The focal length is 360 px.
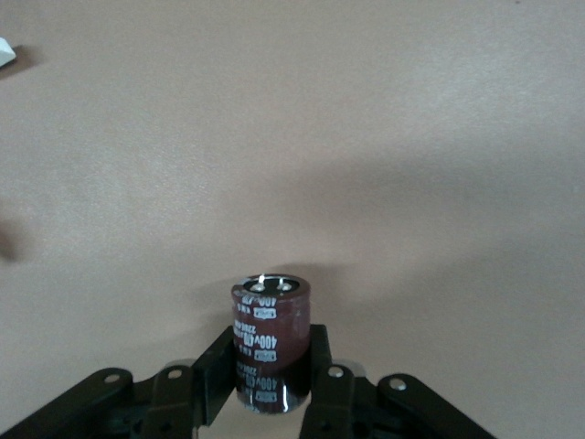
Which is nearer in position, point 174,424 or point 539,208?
point 174,424

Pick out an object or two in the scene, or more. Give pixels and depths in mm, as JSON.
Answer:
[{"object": "dark maroon capacitor", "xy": [270, 334], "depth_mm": 121}]

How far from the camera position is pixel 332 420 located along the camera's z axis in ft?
0.29

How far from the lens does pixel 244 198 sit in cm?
16.8

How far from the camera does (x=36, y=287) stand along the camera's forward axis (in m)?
0.17

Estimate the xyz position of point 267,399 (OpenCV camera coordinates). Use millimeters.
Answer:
(-10, 62, 123)

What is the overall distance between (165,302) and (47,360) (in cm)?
6.9

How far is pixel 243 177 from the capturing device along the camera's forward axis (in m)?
0.17

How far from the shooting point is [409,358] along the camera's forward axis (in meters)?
0.18

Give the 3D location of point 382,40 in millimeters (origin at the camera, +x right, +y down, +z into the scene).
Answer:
(40, -83, 160)

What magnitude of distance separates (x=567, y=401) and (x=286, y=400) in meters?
0.15

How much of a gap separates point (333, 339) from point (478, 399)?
0.08 m

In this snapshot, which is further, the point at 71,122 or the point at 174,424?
the point at 71,122

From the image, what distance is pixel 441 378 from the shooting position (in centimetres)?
17.8

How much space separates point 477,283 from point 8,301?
23.2 centimetres

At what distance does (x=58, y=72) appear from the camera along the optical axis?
0.532ft

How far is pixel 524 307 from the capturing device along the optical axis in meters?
0.17
